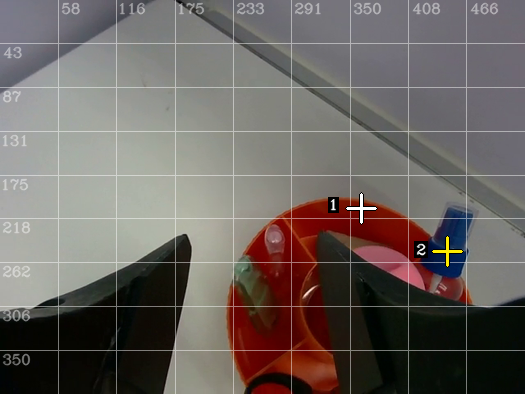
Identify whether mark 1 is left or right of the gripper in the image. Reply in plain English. Right!
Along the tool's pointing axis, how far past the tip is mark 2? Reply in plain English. Looks like 1.3 cm.
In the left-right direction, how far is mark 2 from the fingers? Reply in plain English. It comes to 10.8 cm right.
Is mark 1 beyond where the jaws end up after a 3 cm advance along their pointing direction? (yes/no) yes
